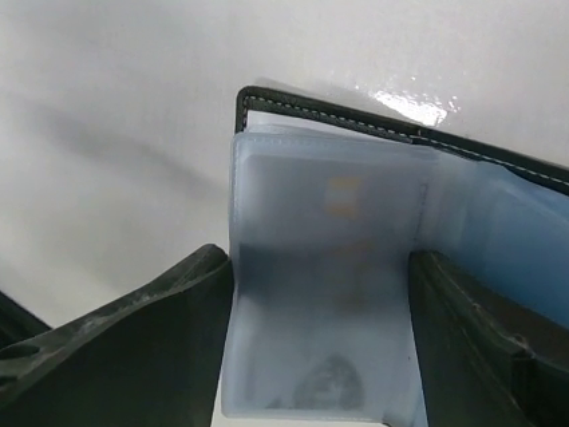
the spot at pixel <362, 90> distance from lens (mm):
140
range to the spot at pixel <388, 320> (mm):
154
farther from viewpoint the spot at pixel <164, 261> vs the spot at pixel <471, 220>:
spot at pixel <164, 261>
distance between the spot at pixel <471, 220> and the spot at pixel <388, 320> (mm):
41
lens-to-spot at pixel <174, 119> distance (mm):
185
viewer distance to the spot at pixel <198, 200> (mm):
192
